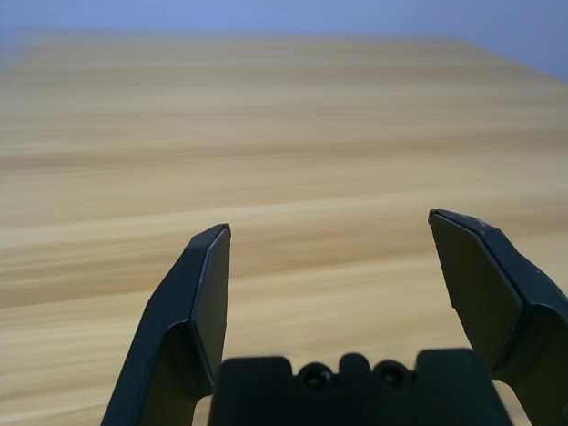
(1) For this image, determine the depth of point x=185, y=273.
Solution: 90 mm
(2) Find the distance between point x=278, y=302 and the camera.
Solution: 265 mm
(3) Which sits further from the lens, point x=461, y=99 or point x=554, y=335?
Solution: point x=461, y=99
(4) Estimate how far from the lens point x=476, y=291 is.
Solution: 93 mm
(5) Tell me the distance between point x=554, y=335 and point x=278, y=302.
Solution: 207 mm
